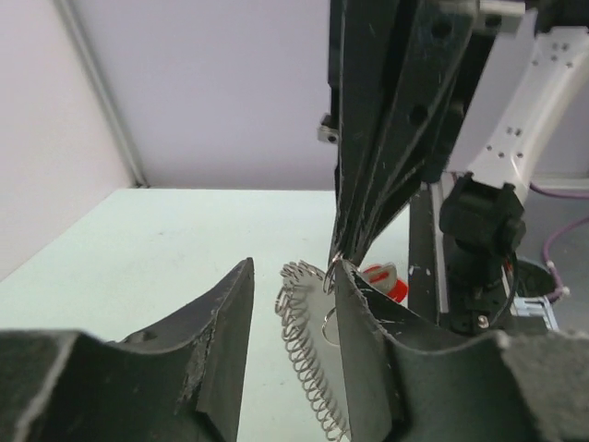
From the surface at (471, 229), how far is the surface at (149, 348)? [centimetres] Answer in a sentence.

I'd say 41.8 centimeters.

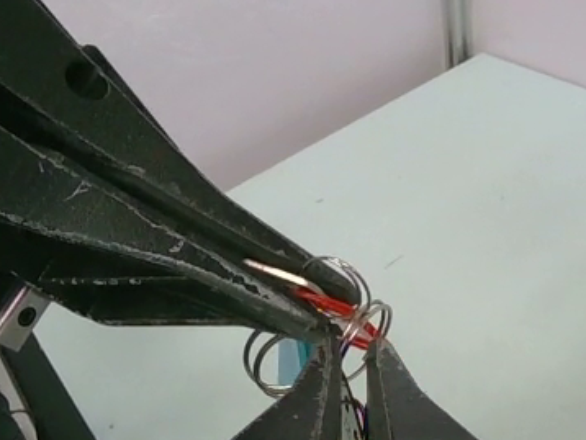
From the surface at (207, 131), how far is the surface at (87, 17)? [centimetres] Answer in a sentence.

I'd say 18.3 centimeters.

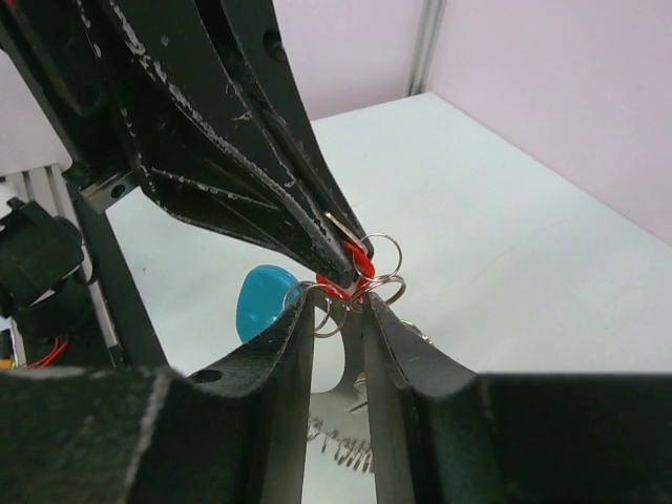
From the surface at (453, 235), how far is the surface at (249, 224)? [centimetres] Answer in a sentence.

I'd say 47.8 centimeters.

